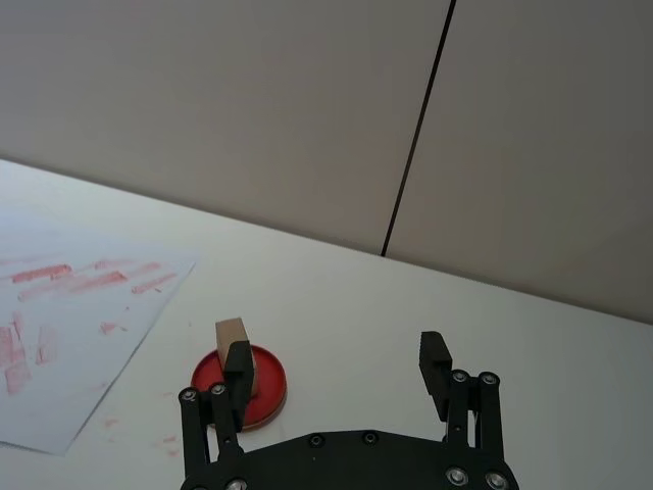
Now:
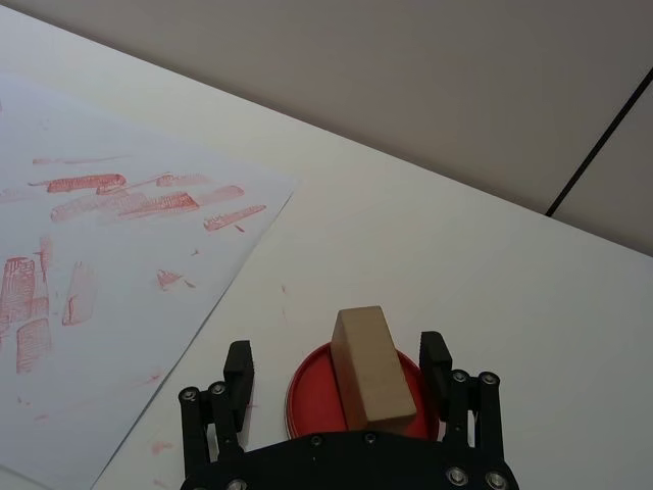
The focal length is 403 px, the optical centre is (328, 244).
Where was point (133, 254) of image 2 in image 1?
[82, 315]
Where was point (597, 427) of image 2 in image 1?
[400, 377]
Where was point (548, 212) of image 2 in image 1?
[382, 253]
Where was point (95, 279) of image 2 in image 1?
[56, 333]
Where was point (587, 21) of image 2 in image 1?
[366, 135]
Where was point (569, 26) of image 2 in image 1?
[357, 138]
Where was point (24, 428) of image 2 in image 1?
[16, 427]
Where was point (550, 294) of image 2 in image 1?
[376, 304]
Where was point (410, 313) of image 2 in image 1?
[278, 328]
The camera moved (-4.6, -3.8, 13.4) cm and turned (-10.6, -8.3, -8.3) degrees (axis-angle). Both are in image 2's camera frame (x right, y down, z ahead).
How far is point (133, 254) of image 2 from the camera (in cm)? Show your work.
Match in image 1: (82, 315)
Lens distortion: small
Corrected for the turn = (82, 315) rotated by (10.6, 8.3, 8.3) degrees = (156, 208)
Parallax in y = 208 − 254 = -46 px
Pixels from centre = 208 − 244 = -36 px
Depth = (focal length × move down − pixels from centre × move ahead) ÷ parallax = (403 × (-3.8) − (-36) × 13.4) ÷ (-46) = (-1531.4 − (-482.4)) ÷ (-46) = -1049 ÷ (-46) = 22.8 cm
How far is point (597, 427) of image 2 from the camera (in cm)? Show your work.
Match in image 1: (400, 377)
Lens distortion: small
Corrected for the turn = (400, 377) rotated by (10.6, 8.3, 8.3) degrees = (443, 314)
Parallax in x = 443 − 597 = -154 px
Pixels from centre = 443 − 328 = 115 px
Depth = (focal length × move right − pixels from centre × move ahead) ÷ parallax = (403 × (-4.6) − 115 × 13.4) ÷ (-154) = (-1853.8 − 1541) ÷ (-154) = -3394.8 ÷ (-154) = 22.0 cm
